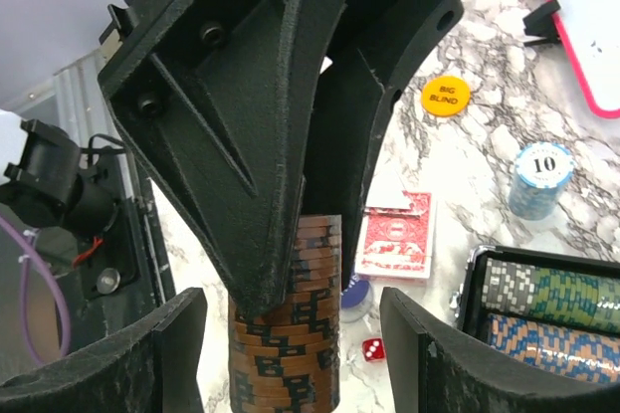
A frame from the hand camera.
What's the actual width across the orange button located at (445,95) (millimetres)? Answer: 50mm.
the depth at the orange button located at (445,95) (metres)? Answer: 0.447m.
